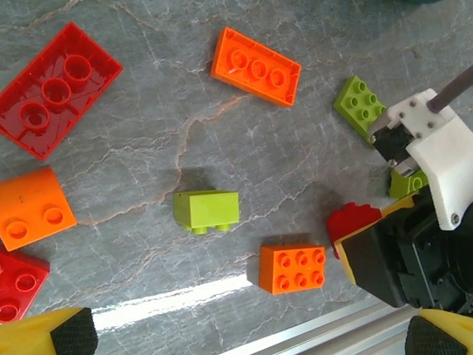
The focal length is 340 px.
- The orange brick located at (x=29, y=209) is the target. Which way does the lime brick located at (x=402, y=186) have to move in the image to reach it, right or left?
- left
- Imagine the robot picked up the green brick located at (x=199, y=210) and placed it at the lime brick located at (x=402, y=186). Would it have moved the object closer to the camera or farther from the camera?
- farther
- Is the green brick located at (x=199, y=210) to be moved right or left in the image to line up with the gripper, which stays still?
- right
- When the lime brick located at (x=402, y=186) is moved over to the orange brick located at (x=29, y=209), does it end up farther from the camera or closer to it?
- closer
